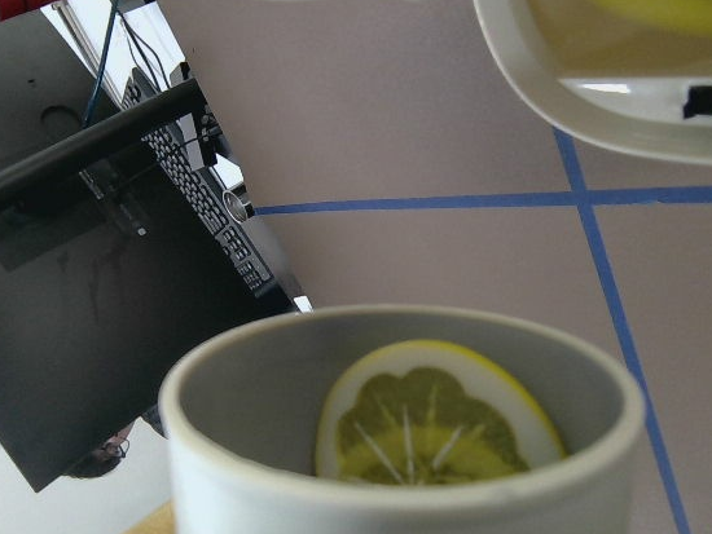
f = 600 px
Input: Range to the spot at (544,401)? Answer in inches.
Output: 6.2
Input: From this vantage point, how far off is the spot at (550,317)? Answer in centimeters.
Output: 44.4
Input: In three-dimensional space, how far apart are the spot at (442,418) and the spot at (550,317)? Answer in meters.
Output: 0.331
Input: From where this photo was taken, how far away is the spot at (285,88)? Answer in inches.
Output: 20.3
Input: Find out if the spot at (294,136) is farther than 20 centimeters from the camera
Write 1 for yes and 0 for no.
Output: 1
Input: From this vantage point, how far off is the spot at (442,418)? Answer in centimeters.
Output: 13.6
